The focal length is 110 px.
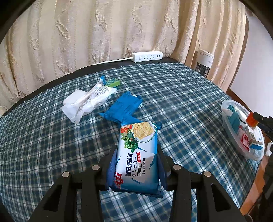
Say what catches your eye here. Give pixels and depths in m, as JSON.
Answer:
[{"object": "cracker pack", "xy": [136, 153], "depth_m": 0.103}]

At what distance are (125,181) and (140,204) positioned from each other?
0.245 ft

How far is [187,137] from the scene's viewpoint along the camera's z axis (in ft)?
0.646

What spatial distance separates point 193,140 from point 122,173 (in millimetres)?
165

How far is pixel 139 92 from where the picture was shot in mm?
286

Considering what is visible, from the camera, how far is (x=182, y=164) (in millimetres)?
159

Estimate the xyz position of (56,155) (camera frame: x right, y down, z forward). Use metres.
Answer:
(-0.160, 0.070, 0.153)

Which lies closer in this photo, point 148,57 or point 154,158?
point 154,158

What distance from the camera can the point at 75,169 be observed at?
14.4 cm

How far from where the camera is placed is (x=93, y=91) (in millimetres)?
217

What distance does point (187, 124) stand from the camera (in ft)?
0.713

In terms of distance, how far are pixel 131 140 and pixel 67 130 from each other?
0.166 m

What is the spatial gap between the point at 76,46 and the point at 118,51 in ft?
0.662

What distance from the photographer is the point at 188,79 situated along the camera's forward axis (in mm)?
368

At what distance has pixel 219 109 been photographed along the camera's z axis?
0.849 ft

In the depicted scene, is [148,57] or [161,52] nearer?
[148,57]

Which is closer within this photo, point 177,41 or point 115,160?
point 115,160

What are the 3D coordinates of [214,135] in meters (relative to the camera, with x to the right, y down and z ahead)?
(0.182, 0.038, 0.198)
